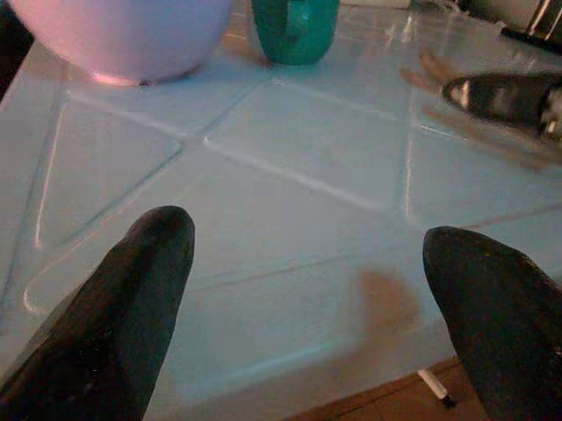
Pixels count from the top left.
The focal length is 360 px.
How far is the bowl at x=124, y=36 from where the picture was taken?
approx. 19.2cm
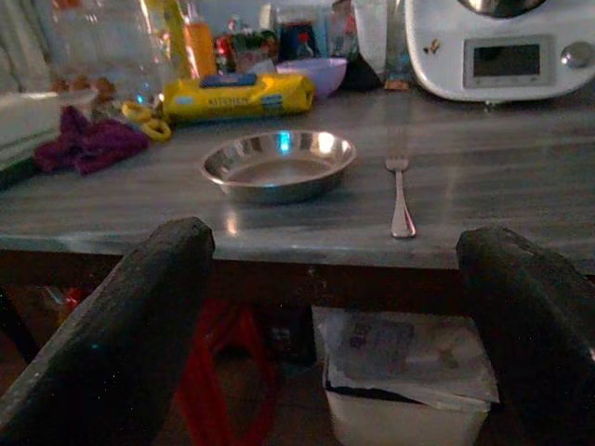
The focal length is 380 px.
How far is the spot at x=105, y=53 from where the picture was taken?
approx. 85.0cm
